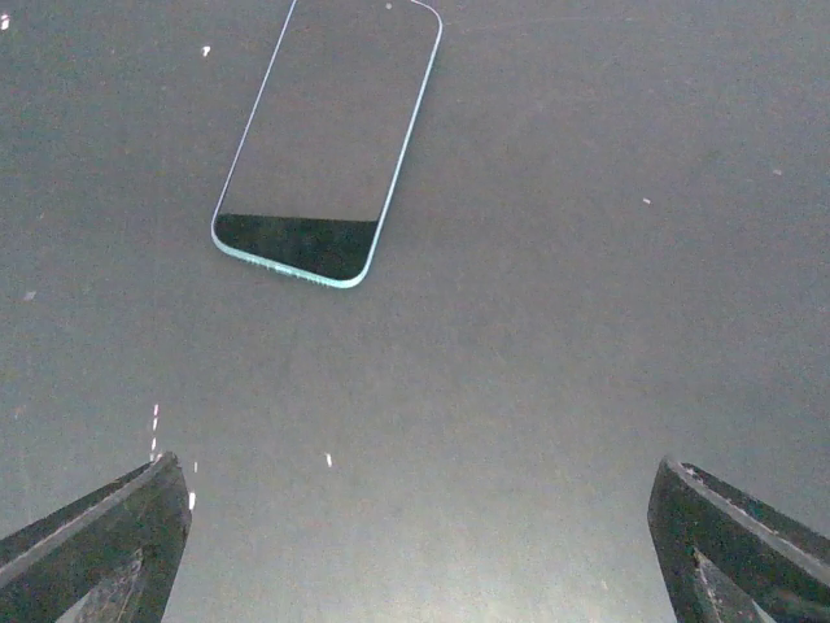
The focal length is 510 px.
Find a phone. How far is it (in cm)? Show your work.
Position in the image: (315, 168)
Edges: (253, 107), (403, 153)
Size in the image = √((403 − 253)² + (153 − 107)²) = 157 px
Actual size ≈ 7.2 cm
Depth = focal length × actual size / size in the image = 510 × 7.2 / 157 = 23.4 cm
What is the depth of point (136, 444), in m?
0.211
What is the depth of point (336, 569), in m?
0.215
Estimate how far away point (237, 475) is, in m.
0.215
